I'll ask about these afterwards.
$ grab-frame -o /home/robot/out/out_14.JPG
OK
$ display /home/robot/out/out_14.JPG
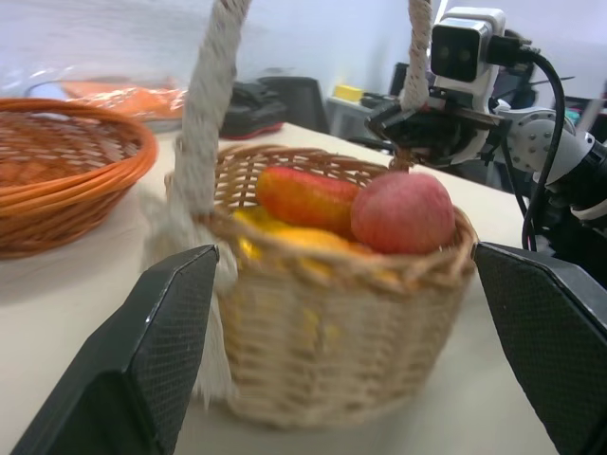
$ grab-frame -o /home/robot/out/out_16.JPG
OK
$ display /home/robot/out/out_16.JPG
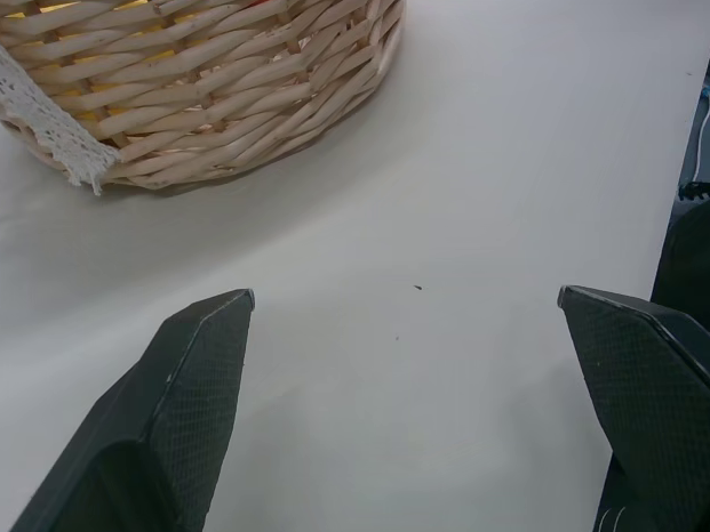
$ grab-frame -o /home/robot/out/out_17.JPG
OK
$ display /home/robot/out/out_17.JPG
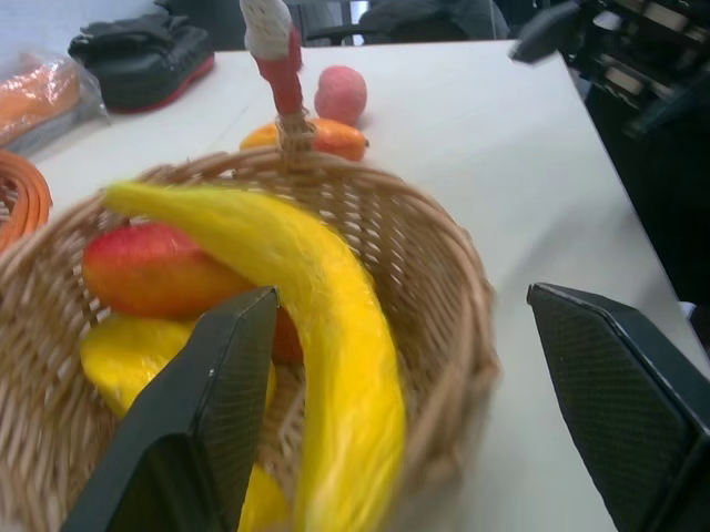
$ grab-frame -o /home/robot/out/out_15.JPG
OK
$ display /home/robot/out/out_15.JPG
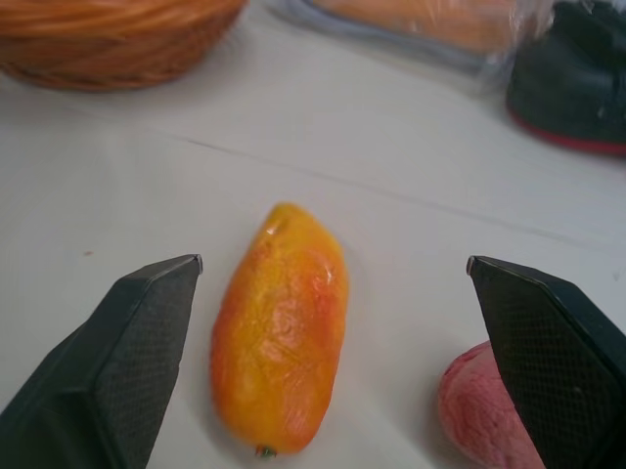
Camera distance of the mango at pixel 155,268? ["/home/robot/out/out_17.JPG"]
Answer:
18.4 centimetres.
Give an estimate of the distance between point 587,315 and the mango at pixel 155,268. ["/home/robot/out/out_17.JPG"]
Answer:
16.5 centimetres.
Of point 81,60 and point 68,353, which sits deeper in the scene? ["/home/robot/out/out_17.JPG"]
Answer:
Point 81,60.
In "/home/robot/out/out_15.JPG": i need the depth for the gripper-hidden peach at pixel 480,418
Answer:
13.1 centimetres.
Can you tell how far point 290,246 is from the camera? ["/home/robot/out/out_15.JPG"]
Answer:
17.4 centimetres.
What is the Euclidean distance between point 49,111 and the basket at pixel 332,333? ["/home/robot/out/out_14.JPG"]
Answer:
45.0 centimetres.
